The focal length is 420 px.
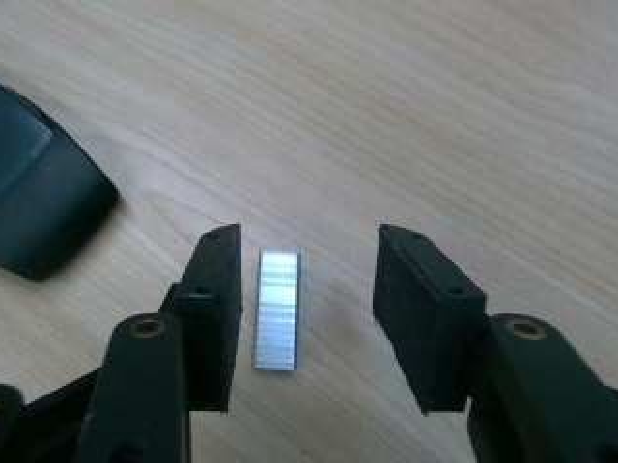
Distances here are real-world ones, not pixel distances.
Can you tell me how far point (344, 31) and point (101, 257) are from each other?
0.418 feet

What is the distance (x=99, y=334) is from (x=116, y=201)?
0.143 feet

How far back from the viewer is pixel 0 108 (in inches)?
5.11

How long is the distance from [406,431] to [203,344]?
0.08 metres

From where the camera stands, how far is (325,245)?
0.464 ft

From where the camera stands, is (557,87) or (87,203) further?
(557,87)

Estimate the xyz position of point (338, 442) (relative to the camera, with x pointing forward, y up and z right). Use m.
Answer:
(0.122, -0.061, 0.008)

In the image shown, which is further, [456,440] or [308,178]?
[308,178]

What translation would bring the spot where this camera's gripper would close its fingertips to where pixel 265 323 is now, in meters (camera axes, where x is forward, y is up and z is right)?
(0.017, -0.022, -0.013)

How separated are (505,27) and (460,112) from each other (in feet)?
0.16

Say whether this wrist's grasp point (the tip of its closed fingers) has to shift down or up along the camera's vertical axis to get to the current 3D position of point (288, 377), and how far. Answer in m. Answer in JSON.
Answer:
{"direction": "down", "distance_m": 0.038}

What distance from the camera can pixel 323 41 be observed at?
0.17 meters

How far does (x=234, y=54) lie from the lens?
0.16 meters

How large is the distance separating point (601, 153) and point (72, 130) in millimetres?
194

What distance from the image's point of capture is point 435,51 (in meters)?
0.17

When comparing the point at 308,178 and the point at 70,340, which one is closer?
the point at 70,340

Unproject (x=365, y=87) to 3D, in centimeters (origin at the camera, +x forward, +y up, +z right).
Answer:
(16.3, 5.5, 2.1)

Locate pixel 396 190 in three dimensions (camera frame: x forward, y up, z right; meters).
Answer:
(0.150, 0.015, 0.030)

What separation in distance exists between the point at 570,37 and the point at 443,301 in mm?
163

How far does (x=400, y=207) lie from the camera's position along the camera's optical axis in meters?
0.15

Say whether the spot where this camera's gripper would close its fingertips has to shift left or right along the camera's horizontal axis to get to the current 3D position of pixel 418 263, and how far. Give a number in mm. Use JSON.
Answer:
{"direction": "right", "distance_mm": 22}

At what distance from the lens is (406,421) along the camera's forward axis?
0.13m

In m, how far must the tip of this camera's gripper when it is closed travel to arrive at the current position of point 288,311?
0.03

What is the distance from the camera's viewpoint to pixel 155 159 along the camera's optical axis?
146mm

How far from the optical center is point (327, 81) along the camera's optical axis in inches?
6.39
